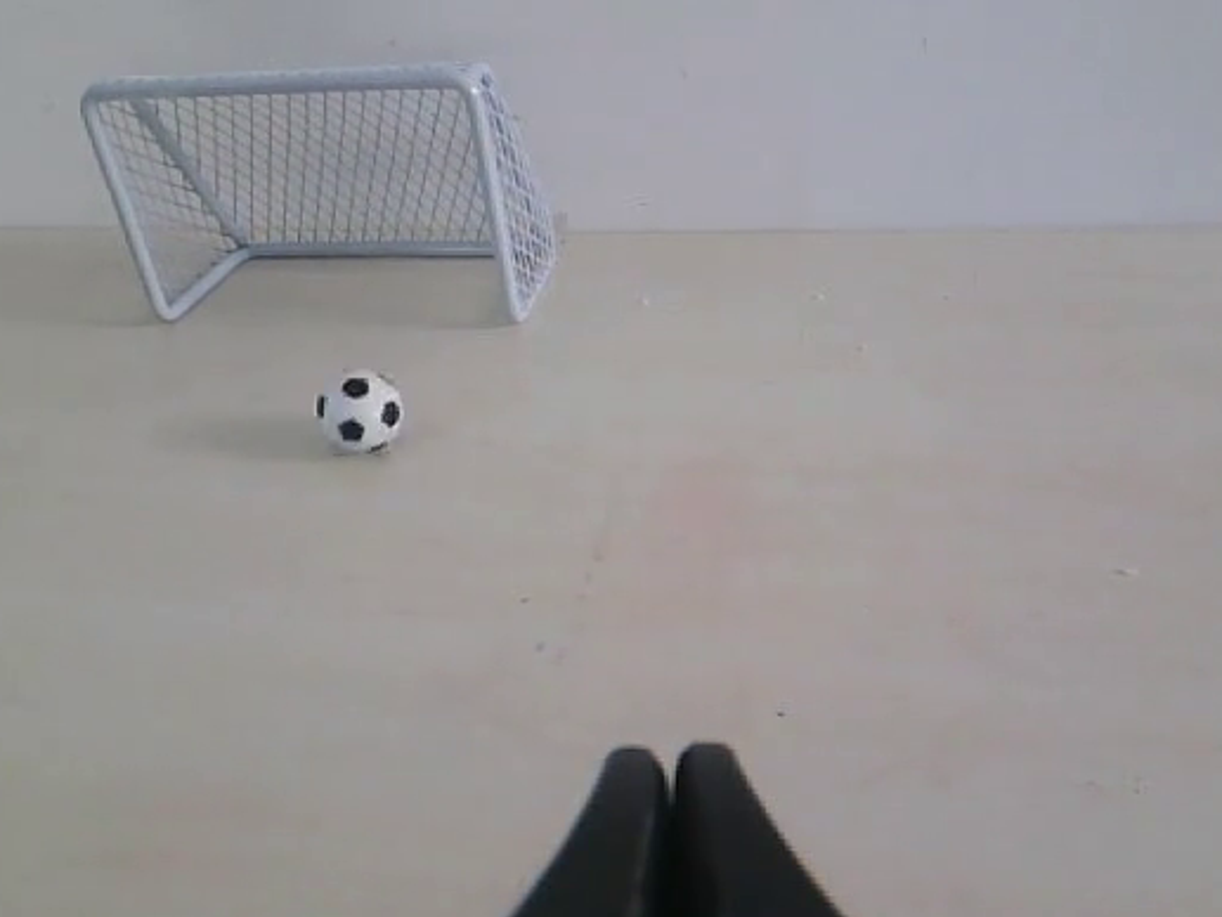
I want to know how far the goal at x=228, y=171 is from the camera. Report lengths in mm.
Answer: approximately 675 millimeters
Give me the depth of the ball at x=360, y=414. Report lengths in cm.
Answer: approximately 49.3 centimeters
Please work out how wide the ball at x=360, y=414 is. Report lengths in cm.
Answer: approximately 3.5 centimeters
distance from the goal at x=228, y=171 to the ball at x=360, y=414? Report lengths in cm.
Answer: approximately 27.1 centimeters
